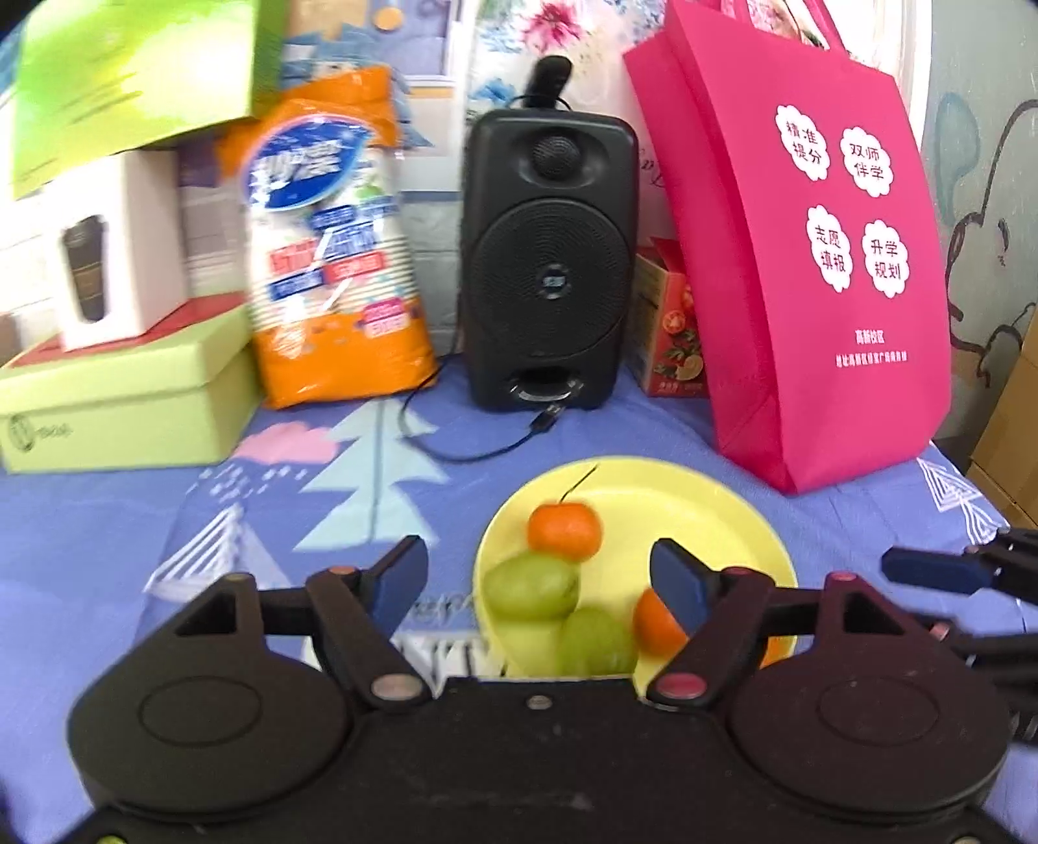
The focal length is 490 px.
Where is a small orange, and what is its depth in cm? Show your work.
Location: (564, 528)
Opposite edges: (529, 518), (601, 539)
Apparent size = sqrt((601 - 529)^2 + (539 - 518)^2) = 75 px
Real size: about 4.1 cm
Depth = focal length * real size / apparent size = 490 * 4.1 / 75 = 26.8 cm
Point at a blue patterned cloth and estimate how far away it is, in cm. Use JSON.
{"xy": [322, 485], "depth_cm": 30.2}
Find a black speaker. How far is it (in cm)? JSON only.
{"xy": [549, 218], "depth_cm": 30.6}
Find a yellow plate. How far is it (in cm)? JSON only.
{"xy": [643, 499], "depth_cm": 31.6}
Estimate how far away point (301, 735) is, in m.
0.05
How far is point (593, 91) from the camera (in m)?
0.36
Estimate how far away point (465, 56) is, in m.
0.32
